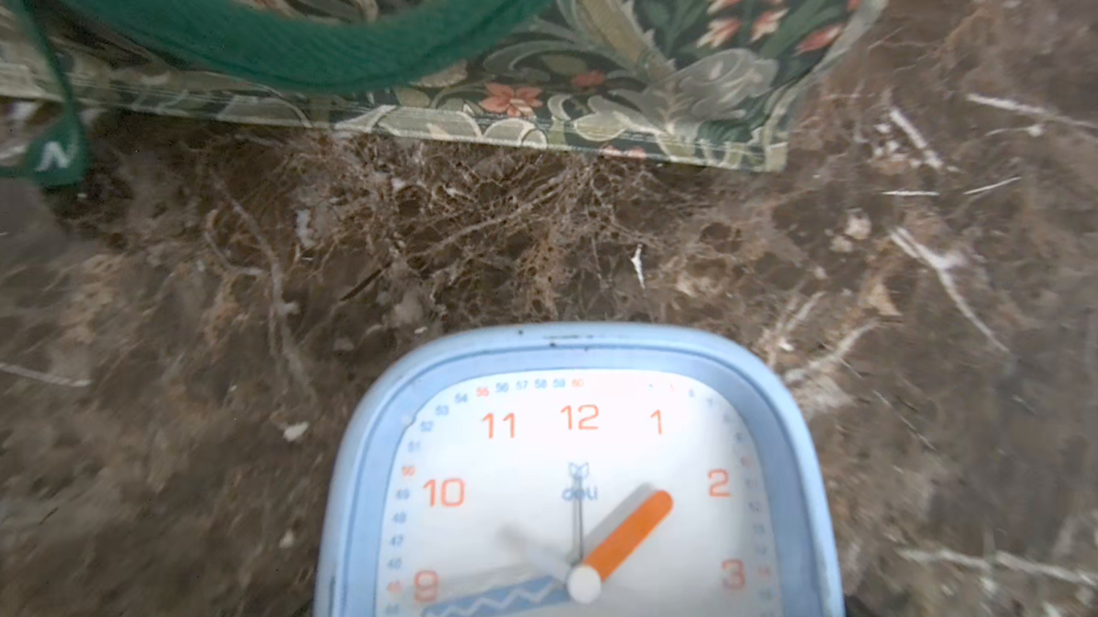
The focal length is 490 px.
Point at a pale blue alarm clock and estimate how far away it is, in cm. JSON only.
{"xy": [581, 590], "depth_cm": 8.7}
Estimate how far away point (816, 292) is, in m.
0.21
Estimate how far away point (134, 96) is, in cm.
18.4
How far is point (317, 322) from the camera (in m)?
0.17
